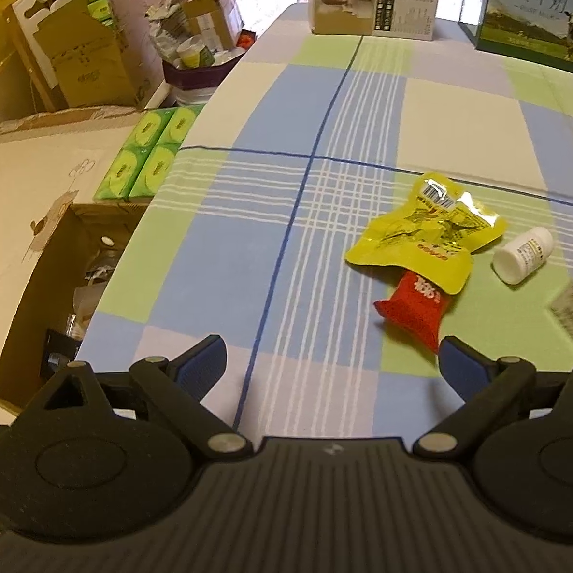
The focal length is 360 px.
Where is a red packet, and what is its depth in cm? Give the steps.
Position in the image: (413, 314)
Edge pixels: (403, 330), (434, 285)
Apparent span = sqrt((434 - 403)^2 + (330 - 285)^2) = 55 px
Physical span ≈ 3.1 cm
Distance from the camera = focal length * physical span / apparent span = 360 * 3.1 / 55 = 20.3 cm
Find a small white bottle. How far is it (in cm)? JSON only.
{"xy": [524, 254], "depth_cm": 21.2}
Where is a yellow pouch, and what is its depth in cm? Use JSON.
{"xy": [427, 234], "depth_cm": 22.6}
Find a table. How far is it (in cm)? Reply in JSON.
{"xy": [227, 254], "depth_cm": 23.6}
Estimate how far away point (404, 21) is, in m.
0.434
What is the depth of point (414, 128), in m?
0.324
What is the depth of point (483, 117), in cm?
34.4
